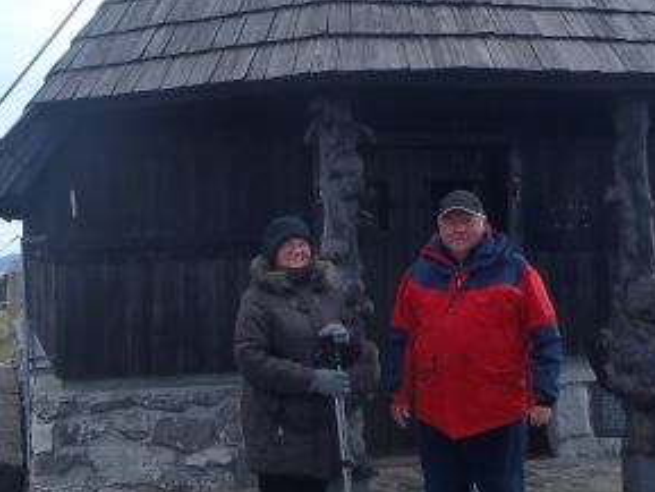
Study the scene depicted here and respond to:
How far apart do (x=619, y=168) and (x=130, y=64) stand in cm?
292

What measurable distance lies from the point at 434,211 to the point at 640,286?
4.88 ft

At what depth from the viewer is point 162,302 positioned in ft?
22.1

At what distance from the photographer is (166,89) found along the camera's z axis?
237 inches

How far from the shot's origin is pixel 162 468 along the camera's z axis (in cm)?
666

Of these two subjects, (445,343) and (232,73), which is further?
(232,73)

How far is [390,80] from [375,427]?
245 cm

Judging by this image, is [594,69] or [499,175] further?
[499,175]

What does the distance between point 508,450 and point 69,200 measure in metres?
3.35

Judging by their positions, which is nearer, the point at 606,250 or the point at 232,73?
the point at 232,73

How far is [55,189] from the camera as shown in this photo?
6748mm

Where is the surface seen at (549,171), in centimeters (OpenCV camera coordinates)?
(146, -50, 717)

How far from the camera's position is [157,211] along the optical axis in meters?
6.76

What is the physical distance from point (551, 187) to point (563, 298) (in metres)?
0.74

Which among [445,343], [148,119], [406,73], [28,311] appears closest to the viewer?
[445,343]

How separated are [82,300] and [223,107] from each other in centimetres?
146

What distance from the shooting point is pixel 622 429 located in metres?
6.90

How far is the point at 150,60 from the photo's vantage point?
6287mm

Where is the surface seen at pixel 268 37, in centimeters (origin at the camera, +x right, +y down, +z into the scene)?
(-33, -117, 602)

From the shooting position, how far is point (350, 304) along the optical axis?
565cm

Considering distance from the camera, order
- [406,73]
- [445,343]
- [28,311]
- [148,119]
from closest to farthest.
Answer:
1. [445,343]
2. [406,73]
3. [148,119]
4. [28,311]

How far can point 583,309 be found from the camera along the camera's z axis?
286 inches

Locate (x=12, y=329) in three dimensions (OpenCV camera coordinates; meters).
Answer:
(-4.35, 1.15, 15.12)
